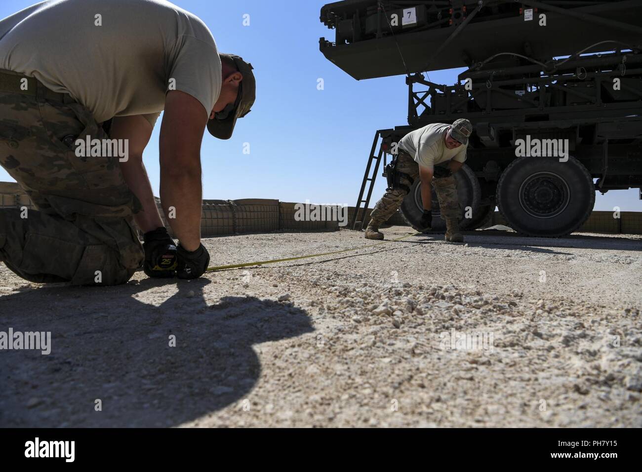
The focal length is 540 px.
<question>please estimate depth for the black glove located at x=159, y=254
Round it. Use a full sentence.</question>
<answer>In this image, the depth of the black glove located at x=159, y=254 is roughly 152 cm.</answer>
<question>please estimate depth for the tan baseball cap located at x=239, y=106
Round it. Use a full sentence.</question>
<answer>In this image, the depth of the tan baseball cap located at x=239, y=106 is roughly 153 cm.</answer>
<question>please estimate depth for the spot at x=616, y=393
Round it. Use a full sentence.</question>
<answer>In this image, the depth of the spot at x=616, y=393 is roughly 85 cm.</answer>
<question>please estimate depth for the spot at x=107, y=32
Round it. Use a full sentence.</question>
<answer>In this image, the depth of the spot at x=107, y=32 is roughly 126 cm.</answer>
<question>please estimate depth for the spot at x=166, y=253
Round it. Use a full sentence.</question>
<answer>In this image, the depth of the spot at x=166, y=253 is roughly 152 cm.</answer>
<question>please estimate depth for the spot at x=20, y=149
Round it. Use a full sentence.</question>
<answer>In this image, the depth of the spot at x=20, y=149 is roughly 128 cm.</answer>
